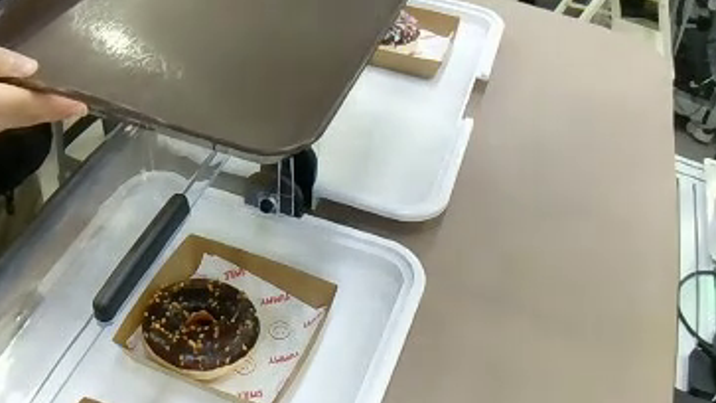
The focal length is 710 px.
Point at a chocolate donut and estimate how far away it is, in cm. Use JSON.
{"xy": [198, 326], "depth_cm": 56.0}
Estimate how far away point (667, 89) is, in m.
0.887
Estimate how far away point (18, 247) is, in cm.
59.0
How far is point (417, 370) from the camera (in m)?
0.575
